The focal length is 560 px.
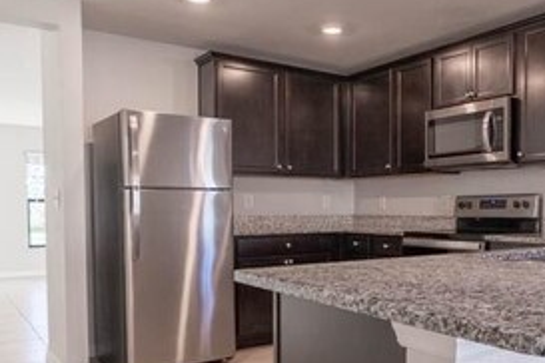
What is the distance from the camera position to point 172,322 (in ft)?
11.9

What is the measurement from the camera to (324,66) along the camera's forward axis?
197 inches

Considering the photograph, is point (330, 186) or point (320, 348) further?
point (330, 186)

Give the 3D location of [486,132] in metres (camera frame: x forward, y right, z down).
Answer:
(3.39, 1.36, -0.31)

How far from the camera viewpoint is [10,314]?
20.2ft

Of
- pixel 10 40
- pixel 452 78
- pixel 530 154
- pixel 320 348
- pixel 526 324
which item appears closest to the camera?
pixel 526 324

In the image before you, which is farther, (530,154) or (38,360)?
(38,360)

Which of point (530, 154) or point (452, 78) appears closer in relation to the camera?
point (530, 154)

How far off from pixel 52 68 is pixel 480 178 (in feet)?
9.62

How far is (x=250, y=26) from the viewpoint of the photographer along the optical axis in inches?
158

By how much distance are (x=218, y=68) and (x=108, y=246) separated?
151cm

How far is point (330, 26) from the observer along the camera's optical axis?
12.9 feet

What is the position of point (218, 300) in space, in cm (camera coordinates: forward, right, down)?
(380, -33, 81)

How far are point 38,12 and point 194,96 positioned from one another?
1.31 metres

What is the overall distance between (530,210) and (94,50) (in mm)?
3202

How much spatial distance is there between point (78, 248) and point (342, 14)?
2.20m

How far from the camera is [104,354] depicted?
12.7 feet

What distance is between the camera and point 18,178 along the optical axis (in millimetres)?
9218

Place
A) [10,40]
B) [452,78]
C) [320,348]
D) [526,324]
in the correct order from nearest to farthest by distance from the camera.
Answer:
[526,324], [320,348], [452,78], [10,40]

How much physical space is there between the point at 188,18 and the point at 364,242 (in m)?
2.07

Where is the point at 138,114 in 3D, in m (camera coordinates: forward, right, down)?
(3.60, -0.76, -0.38)

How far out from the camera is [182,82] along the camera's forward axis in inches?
181

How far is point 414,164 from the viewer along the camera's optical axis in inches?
163
